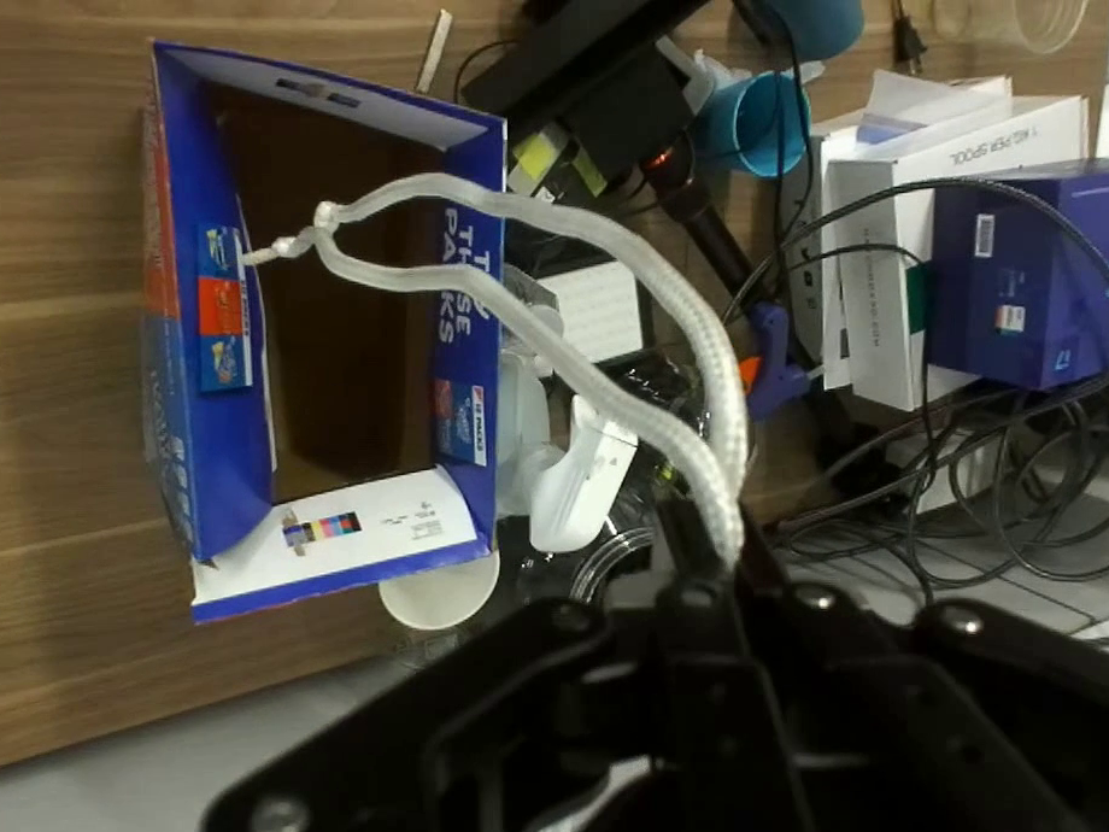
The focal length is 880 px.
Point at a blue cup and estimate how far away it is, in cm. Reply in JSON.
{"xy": [758, 106], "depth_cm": 68.2}
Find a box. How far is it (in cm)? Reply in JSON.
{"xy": [318, 378], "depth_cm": 66.2}
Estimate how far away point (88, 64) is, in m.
0.554
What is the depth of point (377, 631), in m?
0.750
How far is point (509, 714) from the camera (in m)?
0.104
